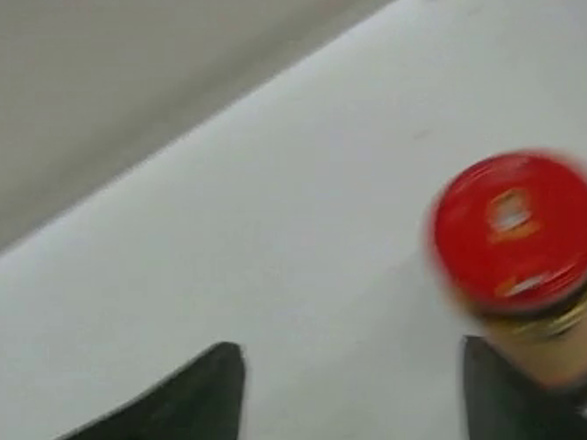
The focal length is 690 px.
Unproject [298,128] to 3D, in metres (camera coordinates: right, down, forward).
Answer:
(0.005, -0.067, 0.519)

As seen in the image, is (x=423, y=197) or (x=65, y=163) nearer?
(x=423, y=197)

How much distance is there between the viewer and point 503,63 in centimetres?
47.5

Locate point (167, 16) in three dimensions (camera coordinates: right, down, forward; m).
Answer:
(-0.090, -0.147, 0.525)

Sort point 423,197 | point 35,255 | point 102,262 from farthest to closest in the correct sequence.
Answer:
point 35,255
point 102,262
point 423,197

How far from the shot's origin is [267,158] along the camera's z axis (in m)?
0.515

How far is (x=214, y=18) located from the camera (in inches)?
21.24

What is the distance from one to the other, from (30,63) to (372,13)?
26.0 cm

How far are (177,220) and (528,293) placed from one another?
0.333 metres

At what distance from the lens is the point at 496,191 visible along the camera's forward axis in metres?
0.251

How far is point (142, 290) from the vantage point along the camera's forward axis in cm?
48.8

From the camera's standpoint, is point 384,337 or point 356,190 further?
point 356,190

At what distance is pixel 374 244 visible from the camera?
431 millimetres

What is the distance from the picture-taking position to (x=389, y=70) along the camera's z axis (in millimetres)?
517

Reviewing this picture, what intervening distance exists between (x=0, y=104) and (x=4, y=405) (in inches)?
8.37

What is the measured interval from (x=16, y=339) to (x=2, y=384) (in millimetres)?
35

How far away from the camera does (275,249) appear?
0.460 meters

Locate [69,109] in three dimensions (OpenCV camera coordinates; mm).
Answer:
(-166, -82, 545)

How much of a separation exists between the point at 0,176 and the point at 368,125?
0.944 ft

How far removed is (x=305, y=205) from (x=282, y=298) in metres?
0.072

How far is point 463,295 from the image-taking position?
9.41 inches

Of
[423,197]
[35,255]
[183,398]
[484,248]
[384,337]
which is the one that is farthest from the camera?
[35,255]

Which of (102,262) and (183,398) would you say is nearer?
(183,398)
